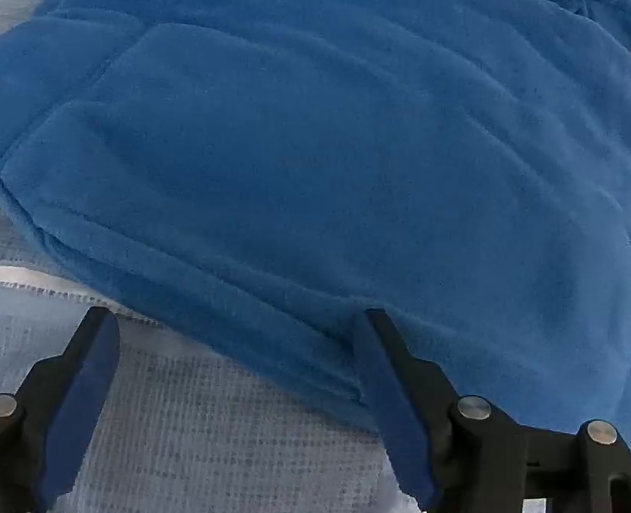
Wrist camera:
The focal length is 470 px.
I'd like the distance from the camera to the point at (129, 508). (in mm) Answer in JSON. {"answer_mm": 112}
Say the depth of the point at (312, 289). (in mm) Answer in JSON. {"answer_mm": 121}
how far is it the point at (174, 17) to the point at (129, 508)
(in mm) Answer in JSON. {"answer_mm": 156}
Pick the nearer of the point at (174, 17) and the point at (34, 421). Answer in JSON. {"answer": "point at (34, 421)"}
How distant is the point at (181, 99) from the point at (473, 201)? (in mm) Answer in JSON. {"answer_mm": 93}
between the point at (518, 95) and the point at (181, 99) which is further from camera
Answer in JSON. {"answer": "point at (518, 95)"}
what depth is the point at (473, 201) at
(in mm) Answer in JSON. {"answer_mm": 138}
